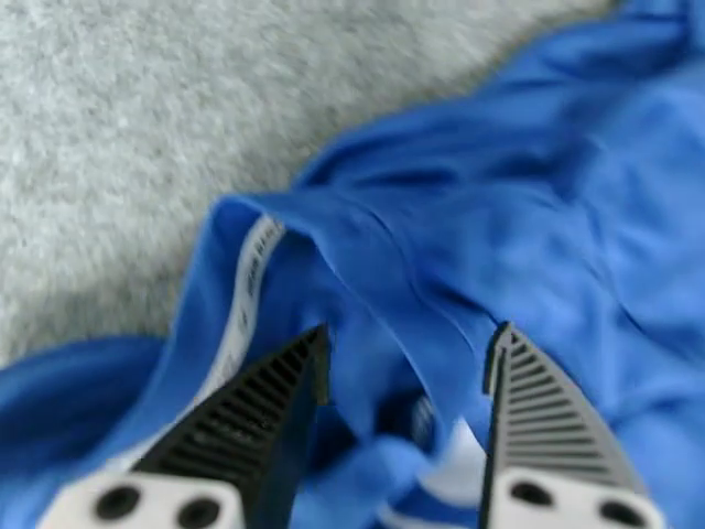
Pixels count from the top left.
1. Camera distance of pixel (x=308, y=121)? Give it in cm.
Approximately 16.5 cm
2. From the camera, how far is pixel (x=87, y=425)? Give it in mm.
Approximately 137 mm
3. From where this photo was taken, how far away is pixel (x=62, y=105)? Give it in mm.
Approximately 160 mm
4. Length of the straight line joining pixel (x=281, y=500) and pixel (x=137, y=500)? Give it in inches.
Approximately 1.1 in
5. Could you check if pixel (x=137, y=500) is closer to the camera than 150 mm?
Yes
